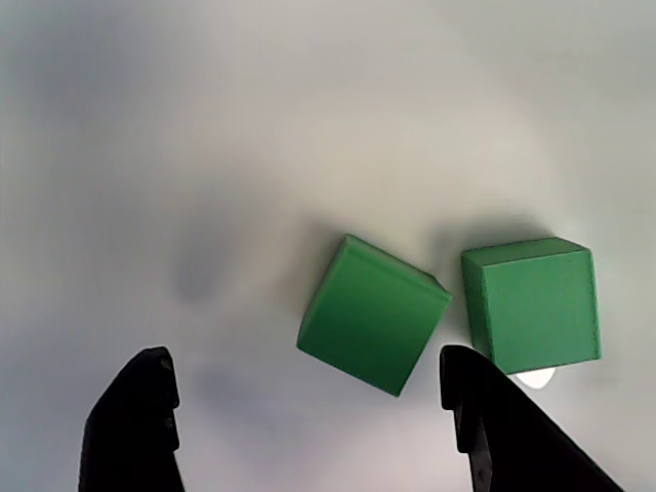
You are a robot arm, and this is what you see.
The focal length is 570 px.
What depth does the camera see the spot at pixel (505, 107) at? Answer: roughly 134mm
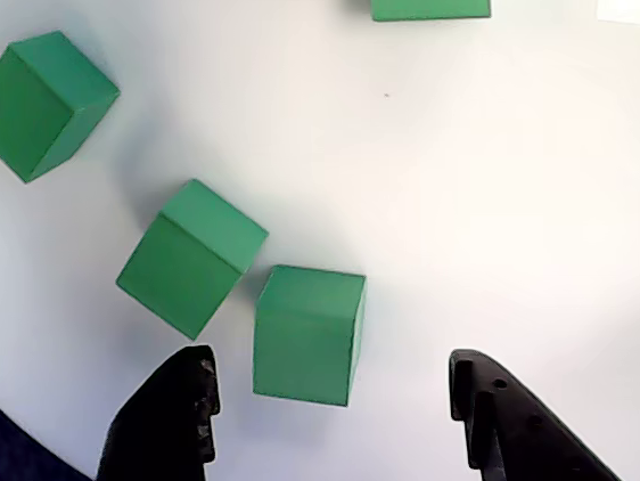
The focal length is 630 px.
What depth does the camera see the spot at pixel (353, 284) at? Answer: roughly 148mm
